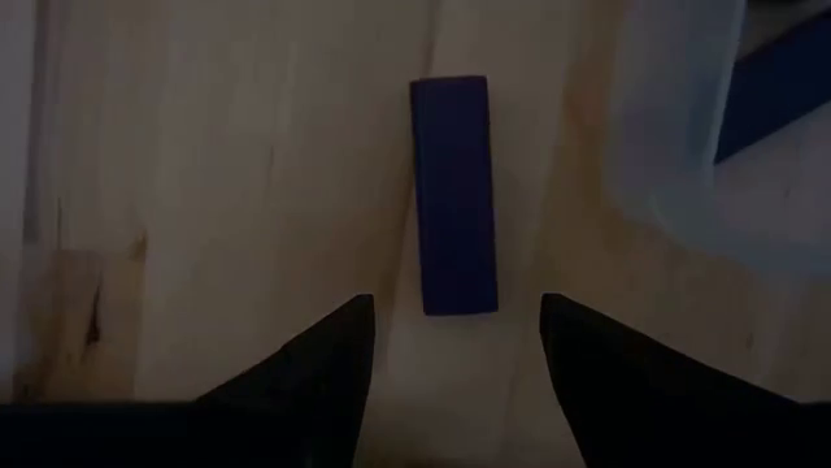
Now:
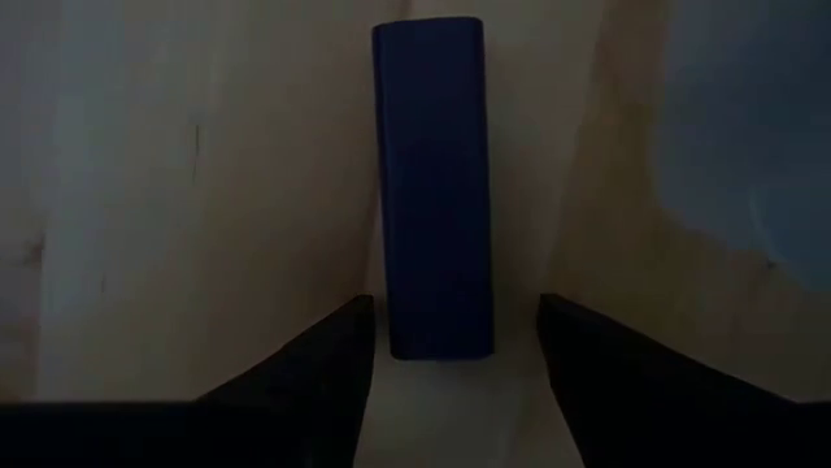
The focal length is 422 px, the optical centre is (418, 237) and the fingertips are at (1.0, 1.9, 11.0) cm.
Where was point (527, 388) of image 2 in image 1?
[524, 334]
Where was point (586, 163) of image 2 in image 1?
[559, 173]
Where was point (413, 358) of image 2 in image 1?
[438, 314]
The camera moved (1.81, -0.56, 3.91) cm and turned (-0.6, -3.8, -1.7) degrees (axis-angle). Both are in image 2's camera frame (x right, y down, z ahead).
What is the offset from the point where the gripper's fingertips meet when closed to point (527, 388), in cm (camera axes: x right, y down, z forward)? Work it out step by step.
Match in image 1: (524, 334)
Lens distortion: small
Without the rotation = (524, 334) rotated by (0.6, 3.8, 1.7) degrees = (551, 335)
Parallax in y = 335 - 388 = -53 px
Pixels from centre = 335 - 237 = 98 px
Depth = (focal length * move down - pixels from centre * move ahead) / parallax = (422 * (-0.56) - 98 * 3.91) / (-53) = (-236.32 - 383.18) / (-53) = -619.5 / (-53) = 11.7 cm
Right of the camera = (x - centre x) * depth / focal length = (527 - 418) * 11.7 / 422 = 3.0 cm
Down from the camera = (y - centre y) * depth / focal length = (388 - 237) * 11.7 / 422 = 4.2 cm
From the fingertips = (right, down, depth) - fingertips = (3.0, 4.2, 11.7) - (1.0, 1.9, 11.0) = (2.0, 2.3, 0.7) cm
Between the fingers? no
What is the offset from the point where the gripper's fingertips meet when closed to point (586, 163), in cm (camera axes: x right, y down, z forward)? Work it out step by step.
Match in image 1: (559, 173)
Lens distortion: small
Without the rotation = (559, 173) rotated by (0.6, 3.8, 1.7) degrees = (593, 172)
Parallax in y = 172 - 163 = 9 px, too small to triangulate
Depth: about 10.4 cm
Right of the camera = (x - centre x) * depth / focal length = (586 - 418) * 10.4 / 422 = 4.1 cm
Down from the camera = (y - centre y) * depth / focal length = (163 - 237) * 10.4 / 422 = -1.8 cm
From the fingertips = (right, down, depth) - fingertips = (4.1, -1.8, 10.4) - (1.0, 1.9, 11.0) = (3.1, -3.7, -0.6) cm
Between the fingers? no
